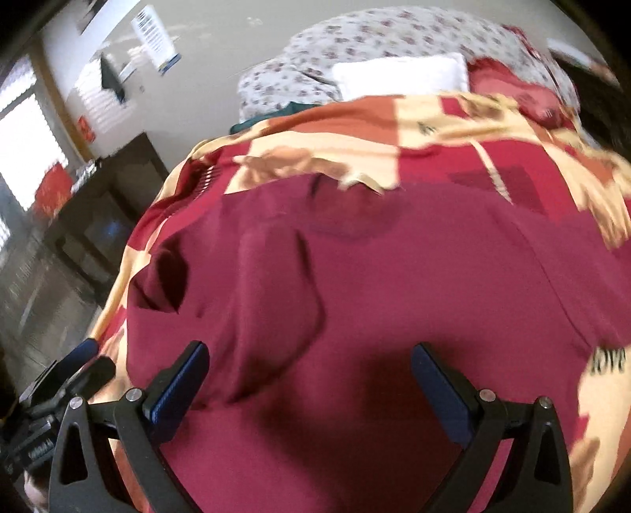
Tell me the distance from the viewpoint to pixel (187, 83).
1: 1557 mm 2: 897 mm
2
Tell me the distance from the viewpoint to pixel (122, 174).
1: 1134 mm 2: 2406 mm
1
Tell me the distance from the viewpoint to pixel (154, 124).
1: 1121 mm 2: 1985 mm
1
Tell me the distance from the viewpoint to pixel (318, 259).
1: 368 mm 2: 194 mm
2
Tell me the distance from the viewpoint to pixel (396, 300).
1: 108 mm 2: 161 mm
2
